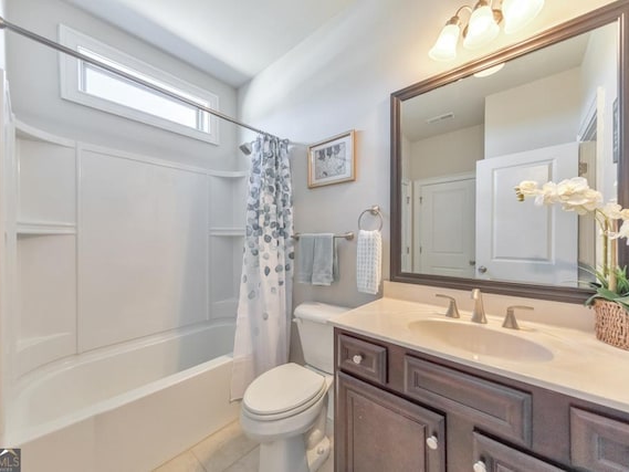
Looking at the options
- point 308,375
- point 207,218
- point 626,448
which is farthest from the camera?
point 207,218

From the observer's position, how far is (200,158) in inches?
92.2

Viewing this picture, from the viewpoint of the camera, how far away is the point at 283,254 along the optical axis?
1.88 meters

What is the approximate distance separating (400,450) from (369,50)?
1935 mm

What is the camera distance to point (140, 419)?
1.31 meters

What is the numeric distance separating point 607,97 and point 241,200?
2.33 metres

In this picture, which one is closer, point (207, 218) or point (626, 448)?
point (626, 448)

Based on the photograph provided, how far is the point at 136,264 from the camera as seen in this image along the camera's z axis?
1941 millimetres

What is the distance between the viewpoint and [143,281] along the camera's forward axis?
197 cm

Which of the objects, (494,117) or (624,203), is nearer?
(624,203)

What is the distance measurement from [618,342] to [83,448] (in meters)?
2.04

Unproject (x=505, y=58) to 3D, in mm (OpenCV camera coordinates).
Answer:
(803, -751, 1150)

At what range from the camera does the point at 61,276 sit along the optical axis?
1594 millimetres

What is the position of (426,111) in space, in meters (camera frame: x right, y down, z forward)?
(0.57, -0.64, 1.38)

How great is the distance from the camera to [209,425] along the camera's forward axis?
1591mm

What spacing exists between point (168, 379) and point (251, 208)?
1.14 meters

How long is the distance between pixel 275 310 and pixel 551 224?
1.52 m

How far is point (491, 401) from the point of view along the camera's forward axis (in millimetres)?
720

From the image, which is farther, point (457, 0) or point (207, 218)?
point (207, 218)

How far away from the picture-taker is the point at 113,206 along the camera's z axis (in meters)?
1.83

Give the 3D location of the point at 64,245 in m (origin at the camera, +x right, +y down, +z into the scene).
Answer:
(-1.59, 0.06, 1.61)

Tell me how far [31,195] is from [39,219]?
145mm

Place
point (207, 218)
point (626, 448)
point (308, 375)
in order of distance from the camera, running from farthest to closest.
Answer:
point (207, 218), point (308, 375), point (626, 448)
